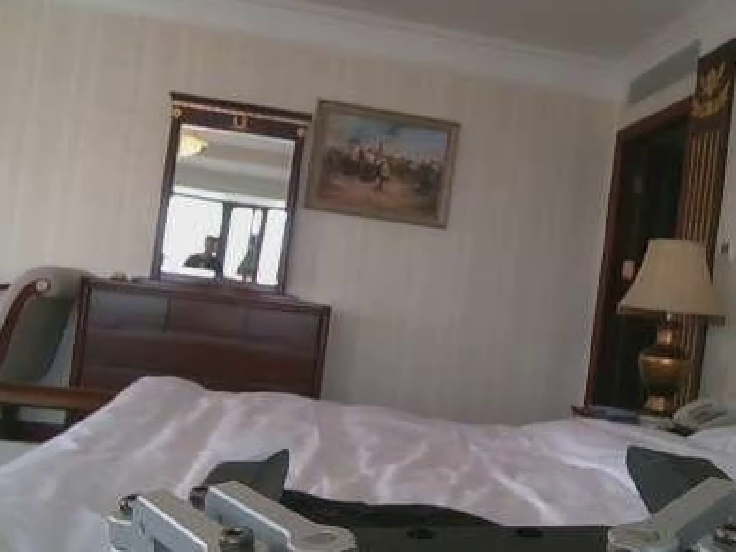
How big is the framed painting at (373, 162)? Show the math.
Physical size ≈ 79.1 cm
Edge pixels: (310, 153), (451, 175)
Apparent size = sqrt((451 - 310)^2 + (175 - 153)^2) = 143 px
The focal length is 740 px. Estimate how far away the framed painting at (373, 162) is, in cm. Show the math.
Distance from the camera = focal length * physical size / apparent size = 740 * 79.1 / 143 = 409.3 cm
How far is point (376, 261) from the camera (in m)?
4.106
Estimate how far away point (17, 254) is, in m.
3.759
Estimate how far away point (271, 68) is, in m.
4.000
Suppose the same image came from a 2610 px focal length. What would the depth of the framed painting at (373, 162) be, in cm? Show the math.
Distance from the camera = focal length * physical size / apparent size = 2610 * 79.1 / 143 = 1443.7 cm
